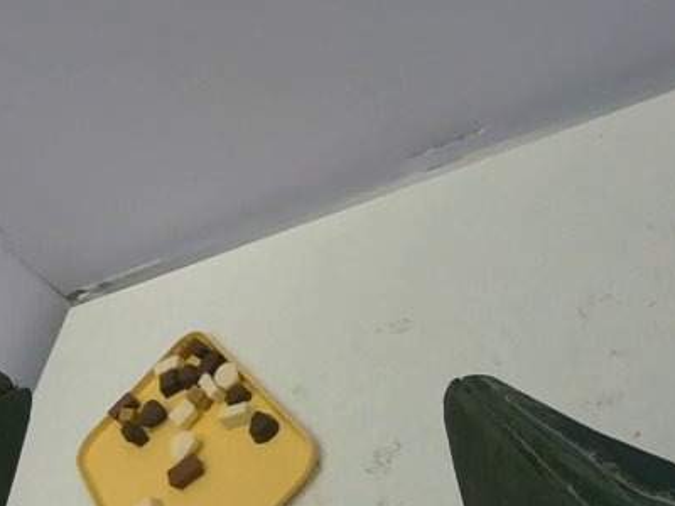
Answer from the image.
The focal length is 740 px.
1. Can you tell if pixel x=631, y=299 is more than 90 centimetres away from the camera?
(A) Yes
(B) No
(B)
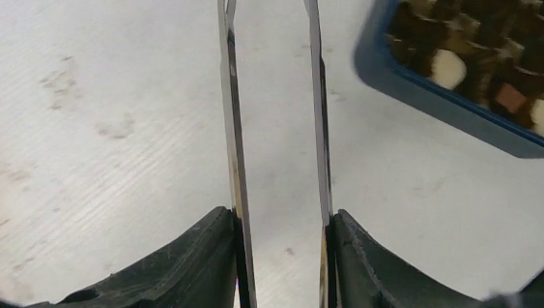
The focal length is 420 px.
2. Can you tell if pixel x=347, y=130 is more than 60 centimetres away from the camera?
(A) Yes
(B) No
(B)
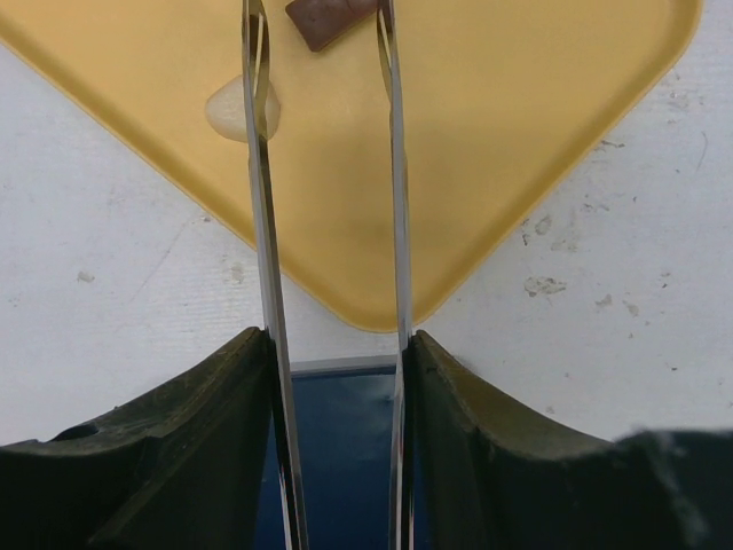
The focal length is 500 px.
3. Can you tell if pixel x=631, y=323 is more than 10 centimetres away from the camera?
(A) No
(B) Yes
(B)
